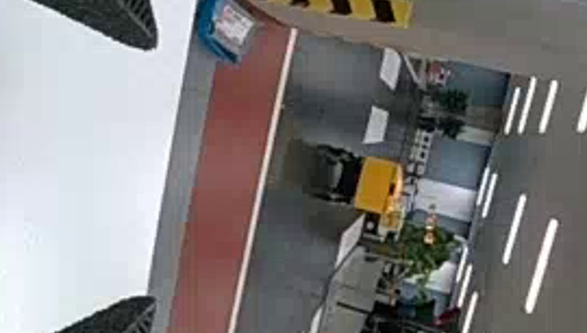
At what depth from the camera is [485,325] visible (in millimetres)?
8262

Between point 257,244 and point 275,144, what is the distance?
729 mm

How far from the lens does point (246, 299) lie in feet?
11.359

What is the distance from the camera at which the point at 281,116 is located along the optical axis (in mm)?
3257

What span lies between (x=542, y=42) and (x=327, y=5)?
89.1 centimetres

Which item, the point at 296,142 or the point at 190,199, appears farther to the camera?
the point at 296,142

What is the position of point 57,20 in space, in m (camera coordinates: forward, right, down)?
(0.317, -0.149, -0.093)

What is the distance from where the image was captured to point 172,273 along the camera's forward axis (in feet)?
7.707

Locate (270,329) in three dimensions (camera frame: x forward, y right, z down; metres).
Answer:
(4.222, -0.192, 1.455)

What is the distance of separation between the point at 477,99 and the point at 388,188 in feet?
33.862

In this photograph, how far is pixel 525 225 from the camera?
7263 millimetres

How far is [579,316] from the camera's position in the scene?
13.633 feet

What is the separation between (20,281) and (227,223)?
2.510 meters

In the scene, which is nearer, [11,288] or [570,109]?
[11,288]

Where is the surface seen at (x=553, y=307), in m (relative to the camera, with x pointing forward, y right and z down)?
(4.952, 2.912, 1.589)

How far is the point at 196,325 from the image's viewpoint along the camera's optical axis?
2769 mm

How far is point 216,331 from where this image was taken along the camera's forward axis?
3.063m

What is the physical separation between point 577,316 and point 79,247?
195.63 inches

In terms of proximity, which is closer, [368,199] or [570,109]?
[368,199]

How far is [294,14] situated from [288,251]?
7.764ft

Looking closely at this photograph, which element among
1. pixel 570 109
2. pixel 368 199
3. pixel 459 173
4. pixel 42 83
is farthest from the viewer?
pixel 459 173

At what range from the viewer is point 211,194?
2564 millimetres

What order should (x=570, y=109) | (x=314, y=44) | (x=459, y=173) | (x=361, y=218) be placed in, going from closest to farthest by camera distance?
(x=314, y=44) → (x=570, y=109) → (x=361, y=218) → (x=459, y=173)
